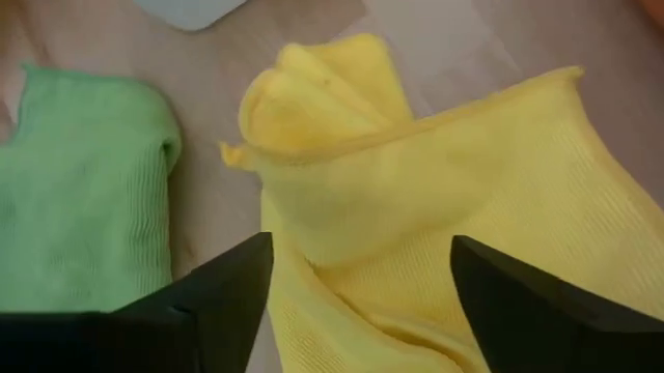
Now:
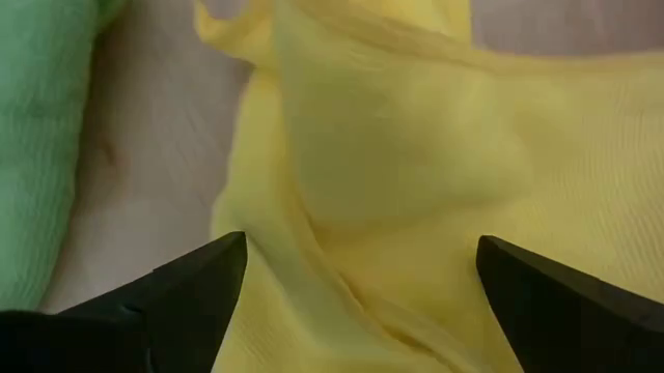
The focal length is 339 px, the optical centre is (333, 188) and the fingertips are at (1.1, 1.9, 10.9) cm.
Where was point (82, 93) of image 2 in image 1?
[166, 217]
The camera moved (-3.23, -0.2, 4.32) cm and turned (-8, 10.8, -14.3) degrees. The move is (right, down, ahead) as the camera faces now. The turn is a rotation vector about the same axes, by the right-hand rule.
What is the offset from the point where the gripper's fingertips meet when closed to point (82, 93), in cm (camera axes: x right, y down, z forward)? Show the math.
In image 1: (166, 217)
Lens distortion: small
With the camera's turn undone = (166, 217) rotated by (8, -10.8, 14.3) degrees = (80, 114)
Shift in y = 114 - 93 = 21 px
Pixels from centre = 114 - 188 = -74 px
Depth = (focal length * move down - pixels from centre * move ahead) / shift = (339 * (-0.2) - (-74) * 4.32) / 21 = (-67.8 - (-319.68)) / 21 = 251.88 / 21 = 12.0 cm
Right of the camera = (x - centre x) * depth / focal length = (82 - 333) * 12.0 / 339 = -8.9 cm
Down from the camera = (y - centre y) * depth / focal length = (93 - 188) * 12.0 / 339 = -3.4 cm
Offset = (right, down, depth) - fingertips = (-8.9, -3.4, 12.0) - (1.1, 1.9, 10.9) = (-10.0, -5.3, 1.1) cm
Between the fingers? no
